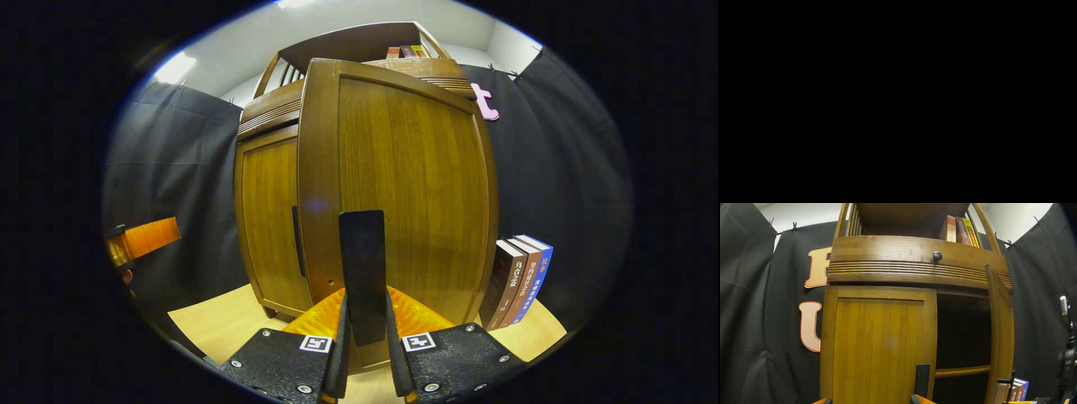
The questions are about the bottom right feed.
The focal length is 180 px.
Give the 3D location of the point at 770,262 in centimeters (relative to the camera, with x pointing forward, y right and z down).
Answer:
(100.5, -86.9, -35.4)

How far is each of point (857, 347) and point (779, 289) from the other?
36.47 inches

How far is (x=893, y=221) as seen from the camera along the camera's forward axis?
835 millimetres

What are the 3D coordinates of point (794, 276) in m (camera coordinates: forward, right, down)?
(0.999, -0.646, -0.208)

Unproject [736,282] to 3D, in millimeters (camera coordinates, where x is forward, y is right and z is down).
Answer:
(732, -921, -173)

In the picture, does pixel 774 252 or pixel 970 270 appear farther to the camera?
pixel 774 252

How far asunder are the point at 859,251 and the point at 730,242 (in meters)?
0.910

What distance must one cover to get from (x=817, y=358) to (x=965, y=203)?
119.8 centimetres

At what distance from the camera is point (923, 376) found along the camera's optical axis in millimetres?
330

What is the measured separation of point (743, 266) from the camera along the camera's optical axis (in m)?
0.774

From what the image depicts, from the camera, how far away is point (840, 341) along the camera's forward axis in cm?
36.0

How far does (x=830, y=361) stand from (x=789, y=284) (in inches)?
34.81

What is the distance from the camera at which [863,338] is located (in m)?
0.365

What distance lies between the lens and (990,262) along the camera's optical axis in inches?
18.11

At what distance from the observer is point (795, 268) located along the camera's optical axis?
3.316ft

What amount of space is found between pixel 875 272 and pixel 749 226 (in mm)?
1090

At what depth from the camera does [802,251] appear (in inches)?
40.85

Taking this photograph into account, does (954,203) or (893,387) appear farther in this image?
(954,203)

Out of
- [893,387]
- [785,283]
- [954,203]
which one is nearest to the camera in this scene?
[893,387]

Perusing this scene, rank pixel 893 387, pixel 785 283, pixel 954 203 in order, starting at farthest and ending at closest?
pixel 785 283
pixel 954 203
pixel 893 387

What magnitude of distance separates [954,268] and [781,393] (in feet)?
3.876

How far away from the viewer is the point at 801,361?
0.898 metres
